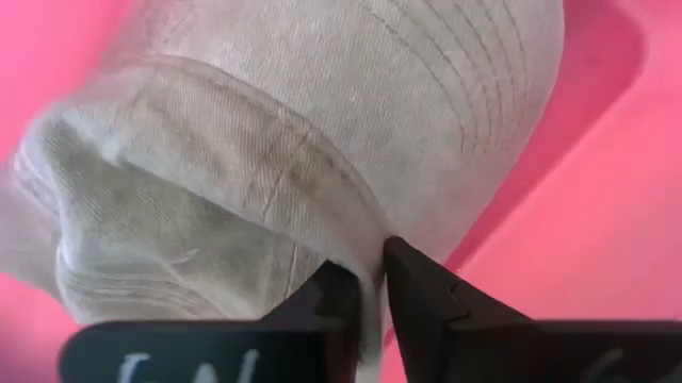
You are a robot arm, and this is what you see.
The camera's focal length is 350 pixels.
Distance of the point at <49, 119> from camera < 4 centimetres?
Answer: no
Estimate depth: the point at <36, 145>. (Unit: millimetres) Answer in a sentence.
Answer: The depth of the point at <36, 145> is 89 millimetres.
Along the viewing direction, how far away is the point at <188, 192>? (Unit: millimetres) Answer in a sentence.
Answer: From the viewpoint of this photo, the point at <188, 192> is 95 millimetres away.
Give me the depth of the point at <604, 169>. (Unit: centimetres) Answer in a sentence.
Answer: The camera is separated from the point at <604, 169> by 13.5 centimetres.
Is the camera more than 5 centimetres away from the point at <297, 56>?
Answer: yes
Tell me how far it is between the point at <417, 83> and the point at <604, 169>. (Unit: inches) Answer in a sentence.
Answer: The Euclidean distance from the point at <417, 83> to the point at <604, 169> measures 3.7 inches.
